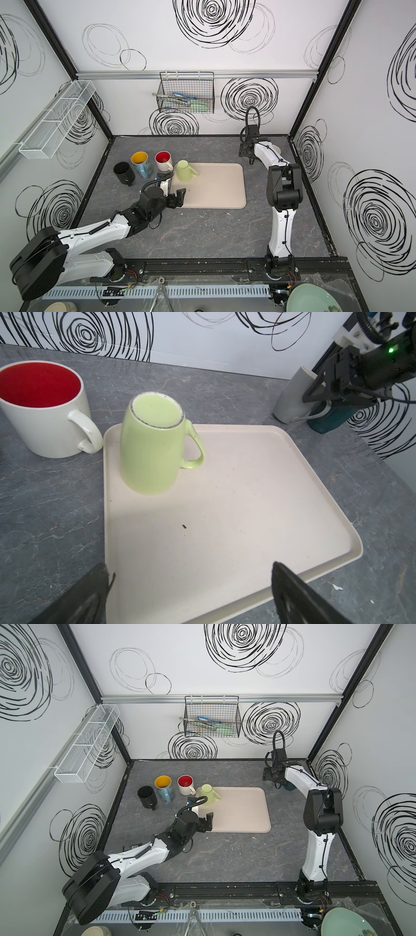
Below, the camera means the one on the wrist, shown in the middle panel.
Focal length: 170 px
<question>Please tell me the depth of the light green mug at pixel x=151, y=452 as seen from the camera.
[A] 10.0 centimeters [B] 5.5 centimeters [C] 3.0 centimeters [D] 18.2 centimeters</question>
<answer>[D]</answer>
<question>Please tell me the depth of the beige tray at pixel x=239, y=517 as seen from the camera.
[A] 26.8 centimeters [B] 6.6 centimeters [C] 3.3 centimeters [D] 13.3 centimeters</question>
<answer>[A]</answer>
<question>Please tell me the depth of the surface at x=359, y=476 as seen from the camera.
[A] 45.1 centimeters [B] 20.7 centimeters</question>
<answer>[A]</answer>
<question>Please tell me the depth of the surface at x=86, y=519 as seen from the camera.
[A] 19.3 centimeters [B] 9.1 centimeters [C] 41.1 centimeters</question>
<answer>[A]</answer>
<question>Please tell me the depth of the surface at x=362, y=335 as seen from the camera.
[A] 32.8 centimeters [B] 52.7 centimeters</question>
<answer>[A]</answer>
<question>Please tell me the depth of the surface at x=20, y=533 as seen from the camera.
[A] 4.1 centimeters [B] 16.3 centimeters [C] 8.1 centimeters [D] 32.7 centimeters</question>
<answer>[B]</answer>
